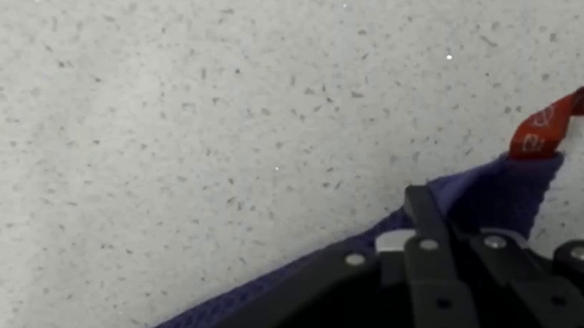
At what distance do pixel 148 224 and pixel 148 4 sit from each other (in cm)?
7.8

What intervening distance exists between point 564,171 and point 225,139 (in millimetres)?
118

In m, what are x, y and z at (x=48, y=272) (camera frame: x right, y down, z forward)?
(-0.092, 0.041, 0.210)

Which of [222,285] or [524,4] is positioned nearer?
[524,4]

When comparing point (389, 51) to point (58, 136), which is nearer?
point (389, 51)

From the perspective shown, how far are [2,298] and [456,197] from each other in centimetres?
17.7

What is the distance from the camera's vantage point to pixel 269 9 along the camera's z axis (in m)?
0.17

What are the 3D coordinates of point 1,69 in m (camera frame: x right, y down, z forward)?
(-0.097, -0.032, 0.187)

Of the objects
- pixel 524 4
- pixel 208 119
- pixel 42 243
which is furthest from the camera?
pixel 42 243

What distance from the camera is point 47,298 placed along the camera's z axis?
0.700 feet

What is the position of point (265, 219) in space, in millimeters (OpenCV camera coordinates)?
(-9, 20, 193)

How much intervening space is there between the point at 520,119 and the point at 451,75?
0.03 metres

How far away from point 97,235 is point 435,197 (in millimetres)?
125

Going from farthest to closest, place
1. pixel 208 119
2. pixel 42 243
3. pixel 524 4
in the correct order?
pixel 42 243, pixel 208 119, pixel 524 4

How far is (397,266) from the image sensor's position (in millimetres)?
121

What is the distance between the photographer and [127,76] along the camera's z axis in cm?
18.2

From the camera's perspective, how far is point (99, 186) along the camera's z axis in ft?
0.64

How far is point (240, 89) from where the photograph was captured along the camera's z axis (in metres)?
0.18

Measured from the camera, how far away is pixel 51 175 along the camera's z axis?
197mm

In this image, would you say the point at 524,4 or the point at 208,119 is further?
the point at 208,119

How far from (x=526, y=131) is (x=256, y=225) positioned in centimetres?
10.0

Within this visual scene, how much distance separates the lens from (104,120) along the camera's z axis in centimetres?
18.8

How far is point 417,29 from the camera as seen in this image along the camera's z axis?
167 millimetres
